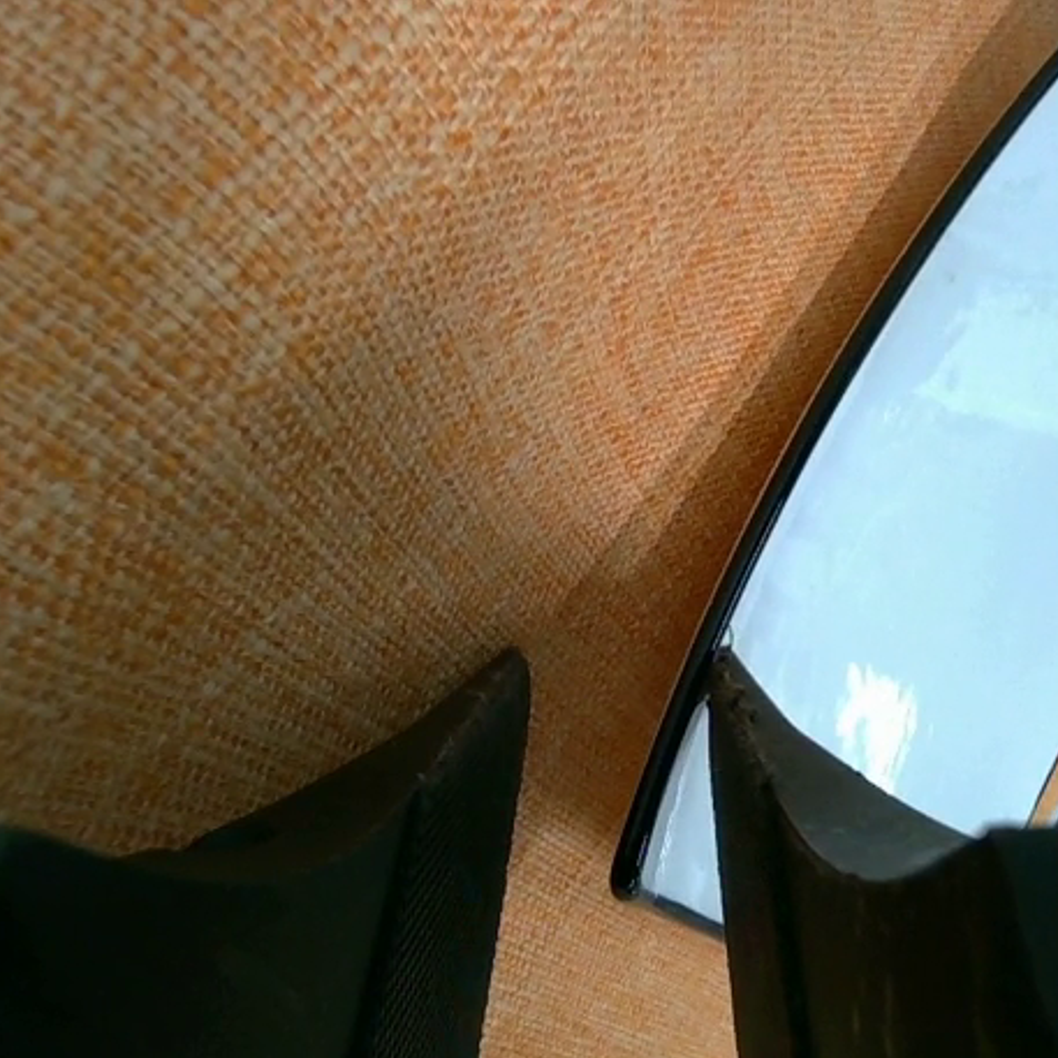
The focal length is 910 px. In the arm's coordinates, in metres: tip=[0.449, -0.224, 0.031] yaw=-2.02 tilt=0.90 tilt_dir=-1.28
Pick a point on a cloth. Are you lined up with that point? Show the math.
Cloth: pixel (253, 341)
Where the gripper would land if lowered straight down: (587, 649)
Error right in the image ≈ -0.050 m
Error up in the image ≈ 0.054 m
Image right, in the arm's axes = (cos(yaw), sin(yaw)) = (cos(-2.02), sin(-2.02)) = (-0.434, -0.901)
Image up, in the arm's axes = (-sin(yaw), cos(yaw)) = (0.901, -0.434)
Move = error right × image right + error up × image up = -0.050 × (-0.434, -0.901) + 0.054 × (0.901, -0.434) = (0.070, 0.022) m
Target = tip + move = (0.449, -0.224) + (0.070, 0.022) = (0.519, -0.202) m
Length of the move = √(0.070² + 0.022²) = 0.073 m
Lined up (within 0.02 m)? 0.073 ≥ 0.02, so no
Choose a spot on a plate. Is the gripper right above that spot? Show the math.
Plate: pixel (996, 459)
Where the gripper would land if lowered straight down: (587, 649)
Error right in the image ≈ 0.125 m
Error up in the image ≈ 0.016 m
Image right, in the arm's axes = (cos(yaw), sin(yaw)) = (cos(-2.02), sin(-2.02)) = (-0.434, -0.901)
Image up, in the arm's axes = (-sin(yaw), cos(yaw)) = (0.901, -0.434)
Move = error right × image right + error up × image up = 0.125 × (-0.434, -0.901) + 0.016 × (0.901, -0.434) = (-0.040, -0.120) m
Target = tip + move = (0.449, -0.224) + (-0.040, -0.120) = (0.409, -0.344) m
Length of the move = √((-0.040)² + (-0.120)²) = 0.126 m
Lined up (within 0.02 m)? 0.126 ≥ 0.02, so no
